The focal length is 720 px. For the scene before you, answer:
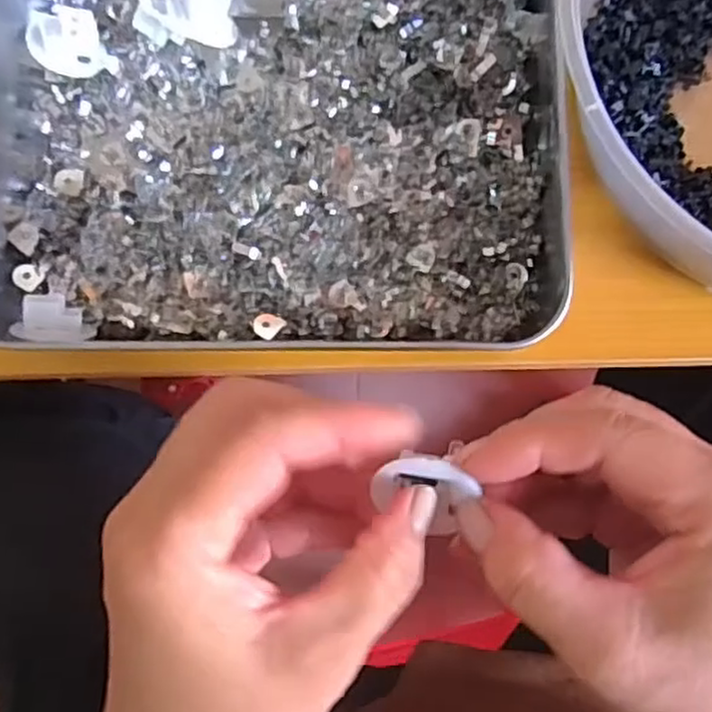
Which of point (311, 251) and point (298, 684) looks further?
point (311, 251)

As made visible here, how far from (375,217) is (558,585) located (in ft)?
0.680

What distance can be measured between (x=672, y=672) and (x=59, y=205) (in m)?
0.319

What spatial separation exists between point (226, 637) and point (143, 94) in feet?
0.910

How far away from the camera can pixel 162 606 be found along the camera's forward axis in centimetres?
17.3

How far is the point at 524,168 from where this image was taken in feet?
1.083

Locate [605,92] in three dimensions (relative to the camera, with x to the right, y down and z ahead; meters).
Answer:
(0.116, -0.119, 0.327)

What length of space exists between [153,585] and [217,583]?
15mm

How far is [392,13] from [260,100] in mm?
75

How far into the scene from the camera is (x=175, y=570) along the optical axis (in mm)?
175

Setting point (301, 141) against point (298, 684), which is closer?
point (298, 684)

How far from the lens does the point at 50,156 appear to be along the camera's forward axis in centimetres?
35.5

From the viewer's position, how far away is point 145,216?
1.153 ft

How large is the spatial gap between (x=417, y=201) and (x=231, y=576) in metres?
0.211

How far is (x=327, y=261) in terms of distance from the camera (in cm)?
33.8

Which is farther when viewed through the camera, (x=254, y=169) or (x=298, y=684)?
(x=254, y=169)

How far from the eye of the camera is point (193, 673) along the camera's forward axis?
0.569 feet

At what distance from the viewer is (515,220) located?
32.5cm

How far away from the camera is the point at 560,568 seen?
0.183 metres

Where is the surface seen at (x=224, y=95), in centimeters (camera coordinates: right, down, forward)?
(-6.0, -12.3, 36.4)

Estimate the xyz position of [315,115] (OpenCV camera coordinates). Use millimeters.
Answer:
(-17, -113, 355)
